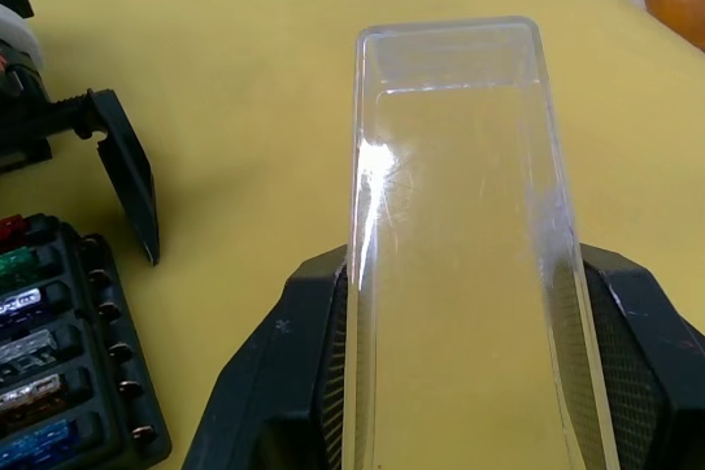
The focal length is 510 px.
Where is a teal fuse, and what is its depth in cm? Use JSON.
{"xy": [24, 266], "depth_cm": 15.5}
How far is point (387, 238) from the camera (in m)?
0.097
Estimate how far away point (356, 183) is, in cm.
10.3
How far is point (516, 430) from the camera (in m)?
0.078
